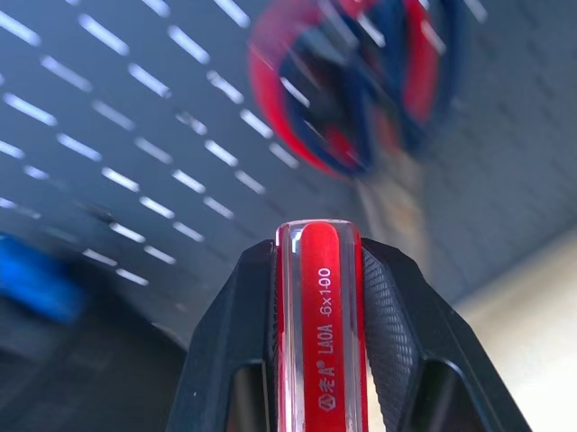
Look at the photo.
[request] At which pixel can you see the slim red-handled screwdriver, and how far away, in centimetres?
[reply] [317, 346], 8.1 cm
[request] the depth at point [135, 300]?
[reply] Roughly 22.4 cm
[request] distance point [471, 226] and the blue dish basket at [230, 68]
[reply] The camera can't see the blue dish basket from here.
